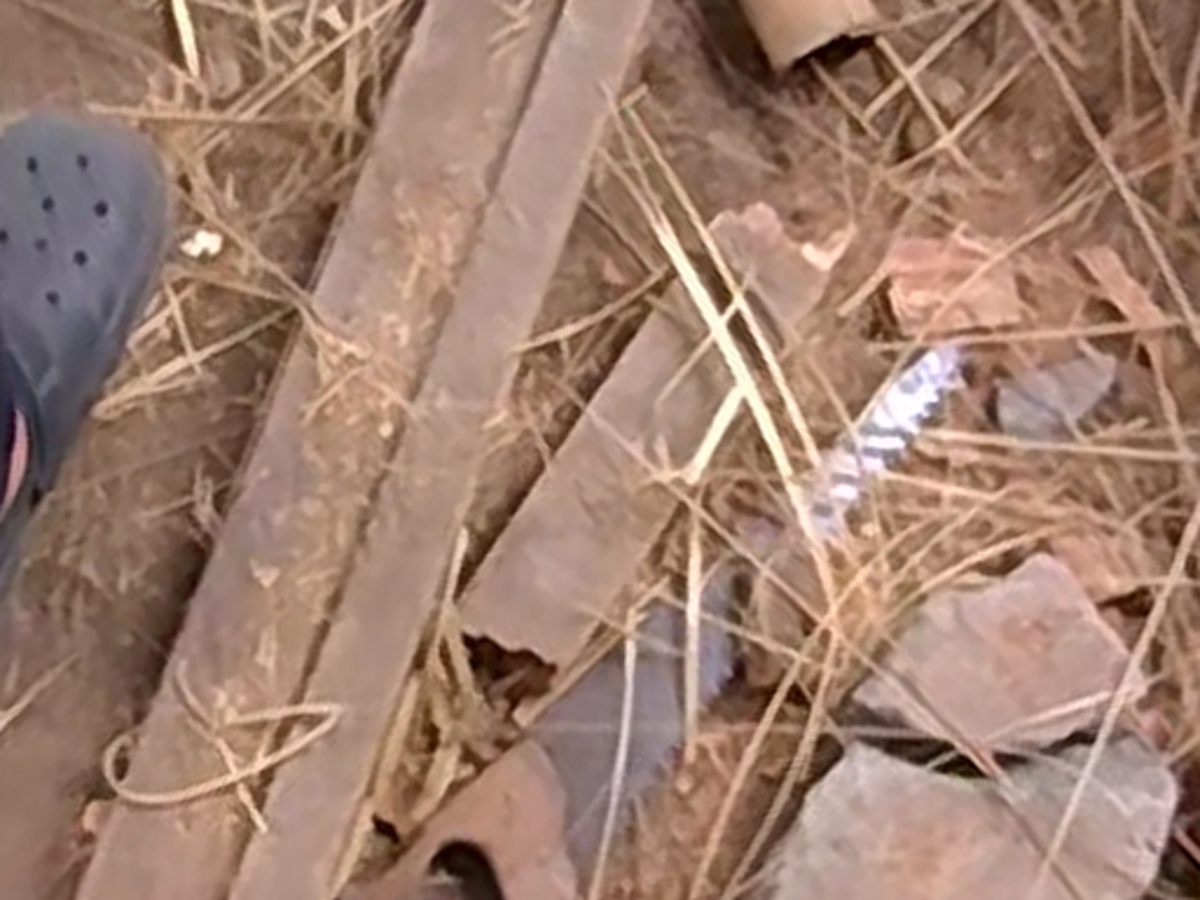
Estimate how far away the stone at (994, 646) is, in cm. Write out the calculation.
Edge pixels: (852, 722), (1109, 622)
Real size: about 11.8 cm
Size in pixels = sqrt((1109 - 852)^2 + (722 - 622)^2) = 276 px
Focal length: about 1840 px
Depth = focal length * real size / size in pixels = 1840 * 11.8 / 276 = 78.7 cm
